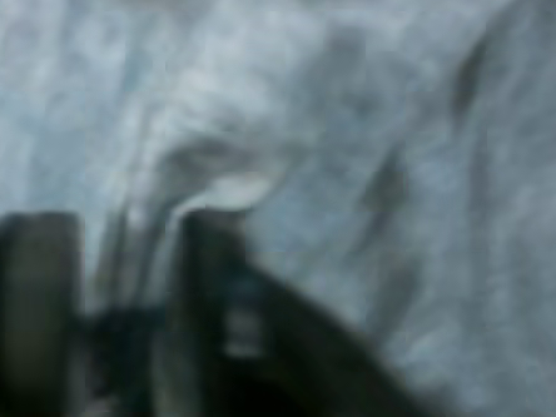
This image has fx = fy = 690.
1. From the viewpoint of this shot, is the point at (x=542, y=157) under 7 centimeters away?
No
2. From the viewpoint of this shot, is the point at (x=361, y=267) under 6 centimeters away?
No
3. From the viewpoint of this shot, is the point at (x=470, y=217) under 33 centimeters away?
Yes
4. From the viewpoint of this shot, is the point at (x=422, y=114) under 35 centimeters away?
Yes
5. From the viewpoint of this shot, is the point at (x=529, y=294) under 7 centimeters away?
No
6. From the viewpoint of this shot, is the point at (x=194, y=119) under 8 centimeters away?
No
